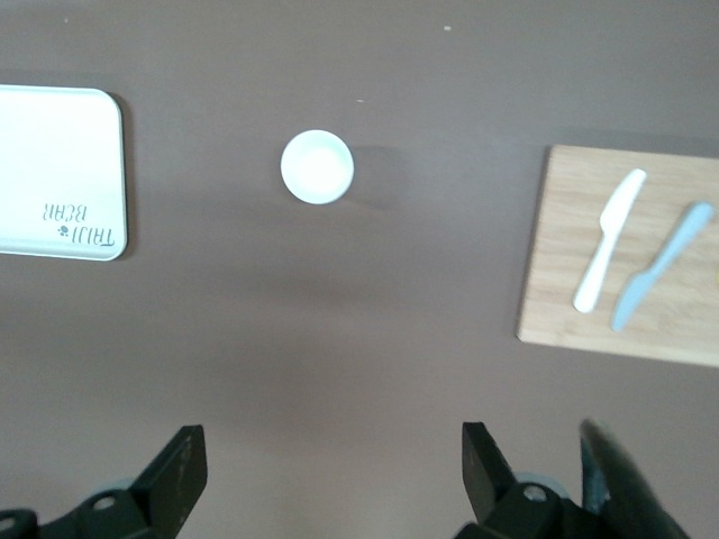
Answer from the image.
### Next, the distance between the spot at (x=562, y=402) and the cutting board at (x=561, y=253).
Around 20.0 cm

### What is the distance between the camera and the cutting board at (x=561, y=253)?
Around 51.4 cm

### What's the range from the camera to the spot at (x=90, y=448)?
Around 65.6 cm

